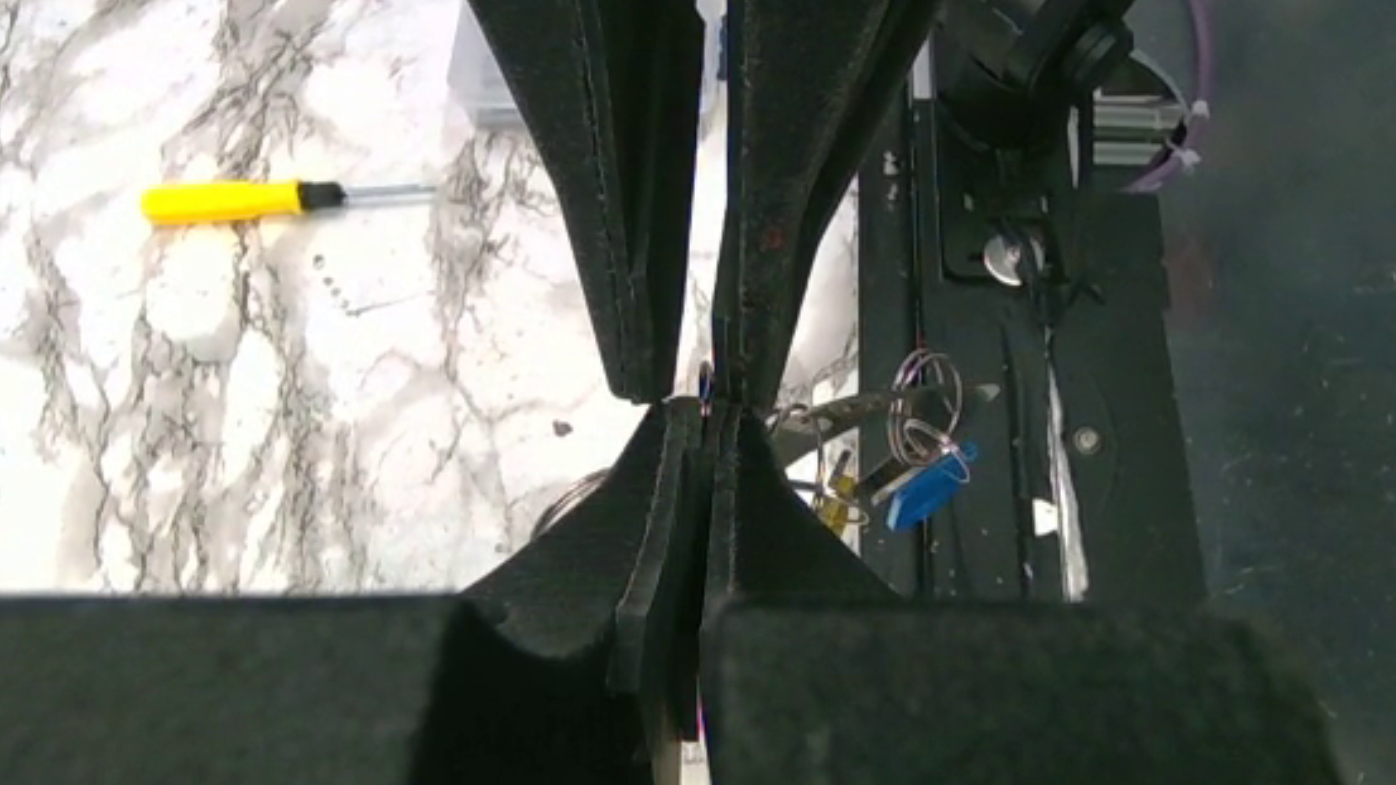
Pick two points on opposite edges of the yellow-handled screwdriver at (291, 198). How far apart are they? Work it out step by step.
Real span ~ 14.2 cm
Edges: (142, 206), (432, 191)
Apparent span = sqrt((432 - 142)**2 + (206 - 191)**2) = 290 px
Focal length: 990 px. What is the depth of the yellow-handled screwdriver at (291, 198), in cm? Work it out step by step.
Distance = focal length * real span / apparent span = 990 * 14.2 / 290 = 48.5 cm
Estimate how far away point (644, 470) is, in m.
0.11
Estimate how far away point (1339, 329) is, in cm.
49.2
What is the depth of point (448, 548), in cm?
44.0
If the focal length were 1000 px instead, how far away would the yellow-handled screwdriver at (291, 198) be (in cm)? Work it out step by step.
Distance = focal length * real span / apparent span = 1000 * 14.2 / 290 = 49.0 cm
